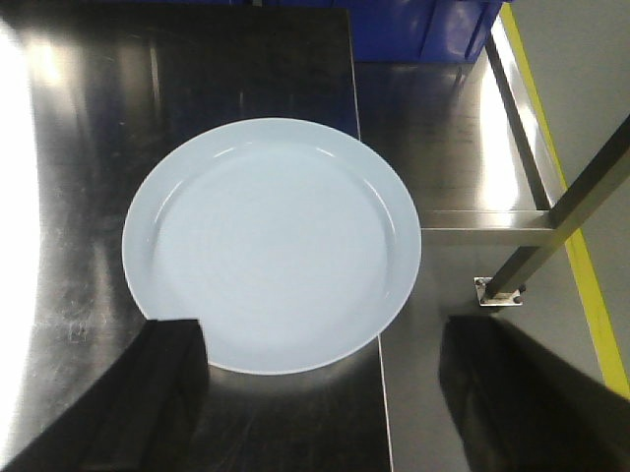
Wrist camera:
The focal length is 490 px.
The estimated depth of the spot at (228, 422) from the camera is 10.5 inches.
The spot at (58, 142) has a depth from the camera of 14.1 inches.
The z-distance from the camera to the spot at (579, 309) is 47.1 inches.
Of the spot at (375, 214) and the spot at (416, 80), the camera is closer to the spot at (375, 214).
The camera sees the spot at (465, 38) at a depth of 39.3 inches.
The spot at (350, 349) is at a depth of 10.7 inches.
